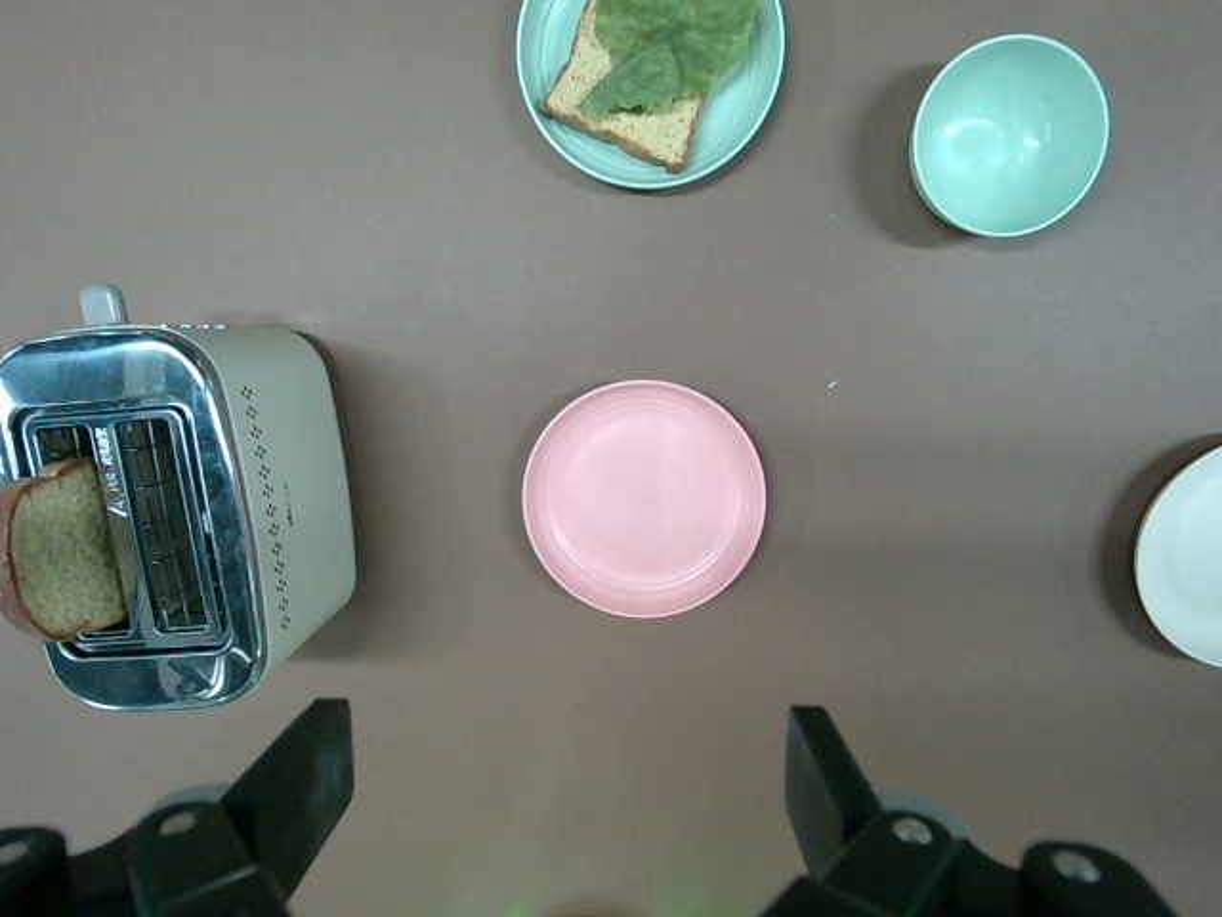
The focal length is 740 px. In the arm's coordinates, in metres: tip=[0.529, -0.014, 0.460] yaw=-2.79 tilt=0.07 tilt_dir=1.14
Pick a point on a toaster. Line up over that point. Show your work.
Toaster: pixel (205, 425)
Where the gripper would land: (630, 466)
Offset right in the image ≈ -0.256 m
Offset up in the image ≈ 0.054 m
Image right, in the arm's axes = (cos(yaw), sin(yaw)) = (cos(-2.79), sin(-2.79)) = (-0.939, -0.344)
Image up, in the arm's axes = (-sin(yaw), cos(yaw)) = (0.344, -0.939)
Move = offset right × image right + offset up × image up = -0.256 × (-0.939, -0.344) + 0.054 × (0.344, -0.939) = (0.259, 0.037) m
Goal = tip + move = (0.529, -0.014) + (0.259, 0.037) = (0.788, 0.023) m
Distance to move = √(0.259² + 0.037²) = 0.262 m
Lined up already (within 0.02 m)? 0.262 ≥ 0.02, so no
